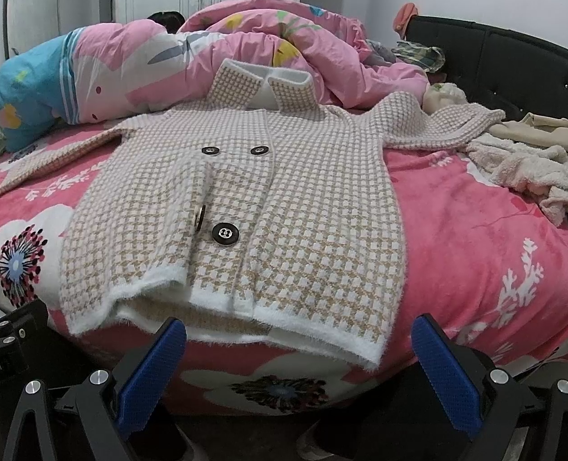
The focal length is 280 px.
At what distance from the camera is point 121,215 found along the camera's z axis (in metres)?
0.28

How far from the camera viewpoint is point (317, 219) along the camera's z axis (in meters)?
0.30

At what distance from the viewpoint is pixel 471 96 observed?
2.791 feet

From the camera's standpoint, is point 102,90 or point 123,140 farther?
point 102,90

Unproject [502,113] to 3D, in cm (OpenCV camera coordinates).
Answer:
(54.7, -30.8, 49.6)

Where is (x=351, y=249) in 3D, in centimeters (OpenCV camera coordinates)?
(6.8, 1.9, 27.5)

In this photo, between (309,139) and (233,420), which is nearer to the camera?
(309,139)

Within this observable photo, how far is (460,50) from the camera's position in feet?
2.79

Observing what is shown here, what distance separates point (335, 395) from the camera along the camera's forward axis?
30.8 cm

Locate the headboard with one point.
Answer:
(525, 62)

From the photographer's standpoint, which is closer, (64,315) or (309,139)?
(64,315)

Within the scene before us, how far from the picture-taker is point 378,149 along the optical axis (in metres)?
0.42

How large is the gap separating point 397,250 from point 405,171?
221 mm

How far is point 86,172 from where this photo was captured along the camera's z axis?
1.366ft

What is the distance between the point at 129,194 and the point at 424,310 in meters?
0.37

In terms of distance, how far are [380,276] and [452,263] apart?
101mm

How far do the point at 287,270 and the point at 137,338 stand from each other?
0.602 feet

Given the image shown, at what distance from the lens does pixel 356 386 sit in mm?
293

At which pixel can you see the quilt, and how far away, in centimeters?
(254, 49), 57.9 centimeters
